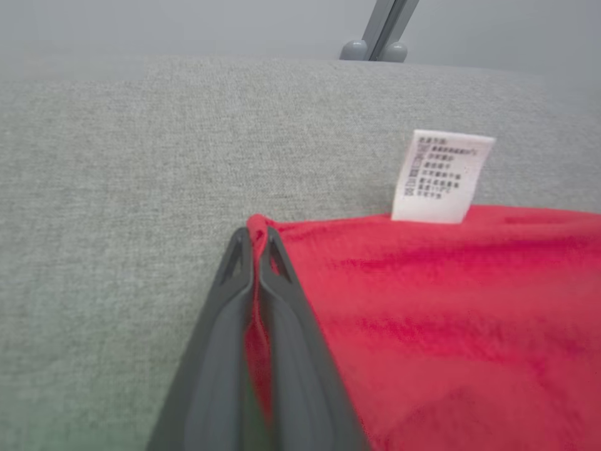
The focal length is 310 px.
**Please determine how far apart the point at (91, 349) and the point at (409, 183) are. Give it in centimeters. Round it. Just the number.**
11

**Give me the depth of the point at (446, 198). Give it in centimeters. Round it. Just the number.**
12

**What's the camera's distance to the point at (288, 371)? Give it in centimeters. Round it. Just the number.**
6

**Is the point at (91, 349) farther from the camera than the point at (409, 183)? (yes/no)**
no

